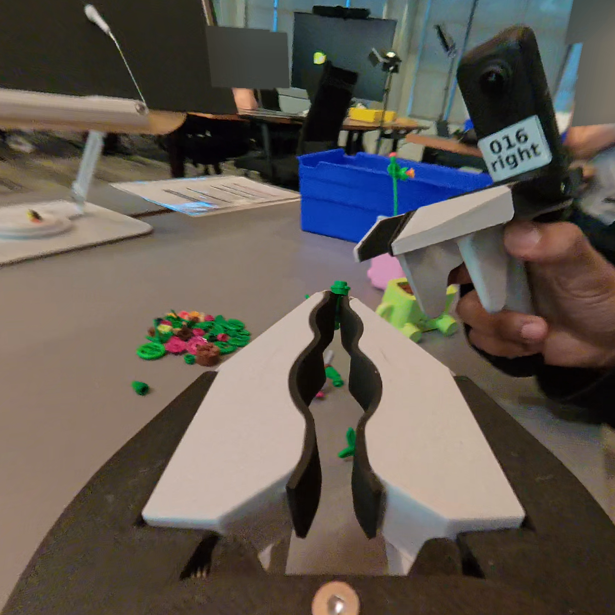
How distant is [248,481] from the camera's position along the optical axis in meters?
0.069

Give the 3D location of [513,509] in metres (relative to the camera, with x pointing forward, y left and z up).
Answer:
(0.060, -0.034, -0.034)

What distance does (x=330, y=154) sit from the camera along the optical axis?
0.679 meters

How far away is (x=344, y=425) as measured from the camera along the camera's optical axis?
24.8 centimetres

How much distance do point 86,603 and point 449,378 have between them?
0.252ft

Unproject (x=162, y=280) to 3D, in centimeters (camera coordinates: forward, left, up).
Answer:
(41.5, 14.0, 2.3)

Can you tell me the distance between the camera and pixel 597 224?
5.392 ft

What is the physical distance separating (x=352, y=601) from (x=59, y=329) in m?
0.332

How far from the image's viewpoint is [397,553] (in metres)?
0.169

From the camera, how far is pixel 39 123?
15.55 inches

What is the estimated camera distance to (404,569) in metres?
0.164

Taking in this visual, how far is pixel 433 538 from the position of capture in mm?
57

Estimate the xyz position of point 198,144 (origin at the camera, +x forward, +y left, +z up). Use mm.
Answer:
(2750, 674, 1033)

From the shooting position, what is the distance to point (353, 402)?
0.881 feet
